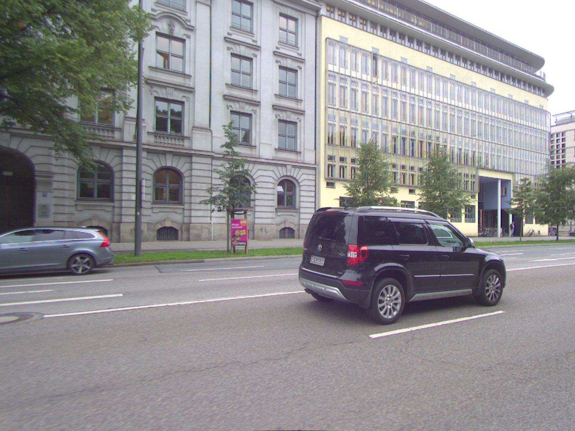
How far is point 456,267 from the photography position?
5972 mm

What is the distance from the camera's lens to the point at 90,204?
21829 millimetres

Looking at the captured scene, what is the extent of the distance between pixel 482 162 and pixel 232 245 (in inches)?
1391

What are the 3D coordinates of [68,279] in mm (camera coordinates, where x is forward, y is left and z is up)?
(8651, 5260, -1493)

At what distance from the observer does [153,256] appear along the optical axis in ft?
46.9

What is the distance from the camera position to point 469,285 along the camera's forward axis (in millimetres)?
6080

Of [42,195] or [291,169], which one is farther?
[291,169]

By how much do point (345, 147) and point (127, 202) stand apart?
18.3m

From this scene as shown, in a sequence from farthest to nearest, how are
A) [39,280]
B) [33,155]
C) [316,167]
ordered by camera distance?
1. [316,167]
2. [33,155]
3. [39,280]

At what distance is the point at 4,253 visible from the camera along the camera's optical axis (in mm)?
9914

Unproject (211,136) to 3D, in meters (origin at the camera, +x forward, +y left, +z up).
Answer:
(25.48, 5.45, 5.42)

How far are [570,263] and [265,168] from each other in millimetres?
20303

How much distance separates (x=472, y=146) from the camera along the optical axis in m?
40.4

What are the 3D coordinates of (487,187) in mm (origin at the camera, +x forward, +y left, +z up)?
(46678, -26771, 3644)

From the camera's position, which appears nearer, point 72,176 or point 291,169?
point 72,176

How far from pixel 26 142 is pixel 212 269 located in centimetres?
1580

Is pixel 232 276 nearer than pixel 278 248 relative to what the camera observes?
No

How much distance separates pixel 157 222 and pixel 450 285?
21198mm

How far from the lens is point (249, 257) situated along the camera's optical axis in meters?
14.9

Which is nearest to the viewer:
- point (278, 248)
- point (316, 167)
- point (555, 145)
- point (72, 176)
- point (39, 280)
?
point (278, 248)

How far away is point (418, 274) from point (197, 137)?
2175 centimetres

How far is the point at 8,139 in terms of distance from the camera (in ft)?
63.7

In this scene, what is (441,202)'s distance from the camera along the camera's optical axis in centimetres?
2390
